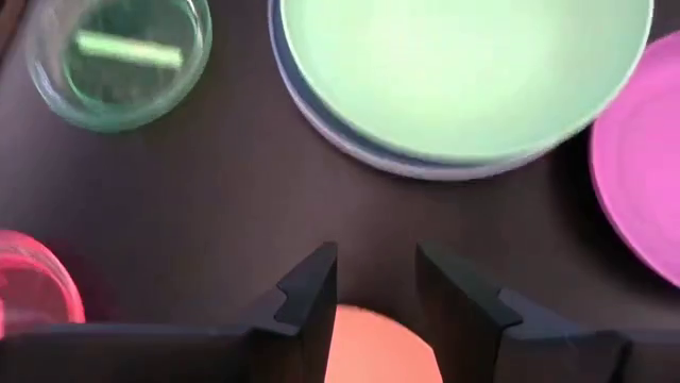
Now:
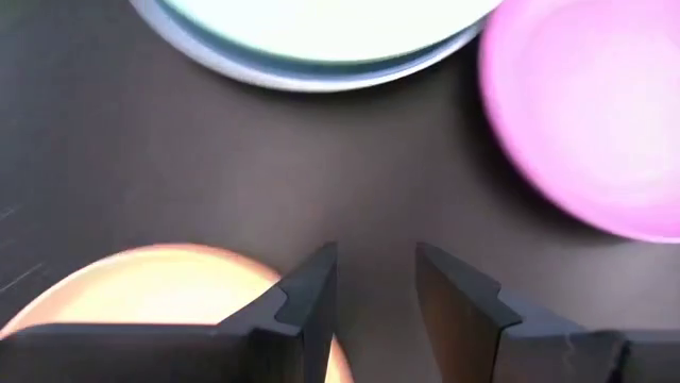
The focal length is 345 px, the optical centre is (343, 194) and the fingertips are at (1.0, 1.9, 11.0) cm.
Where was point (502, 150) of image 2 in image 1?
[607, 217]
